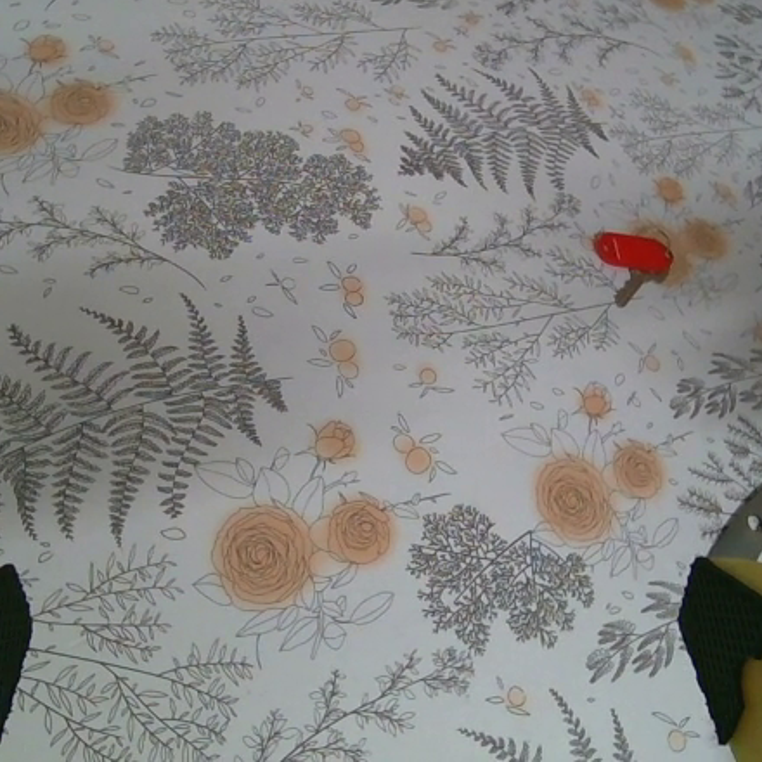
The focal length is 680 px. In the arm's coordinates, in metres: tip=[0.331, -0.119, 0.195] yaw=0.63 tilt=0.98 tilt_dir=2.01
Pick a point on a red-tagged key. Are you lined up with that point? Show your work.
Red-tagged key: pixel (631, 251)
Where the gripper would land, going straight down: (223, 669)
Gap right in the image ≈ 0.217 m
Gap up in the image ≈ 0.219 m
Image right, in the arm's axes = (cos(yaw), sin(yaw)) = (cos(0.63), sin(0.63)) = (0.808, 0.589)
Image up, in the arm's axes = (-sin(yaw), cos(yaw)) = (-0.589, 0.808)
Move = gap right × image right + gap up × image up = 0.217 × (0.808, 0.589) + 0.219 × (-0.589, 0.808) = (0.046, 0.305) m
New position = tip + move = (0.331, -0.119) + (0.046, 0.305) = (0.377, 0.186) m
Length of the move = √(0.046² + 0.305²) = 0.308 m
Lined up (within 0.02 m)? 0.308 ≥ 0.02, so no
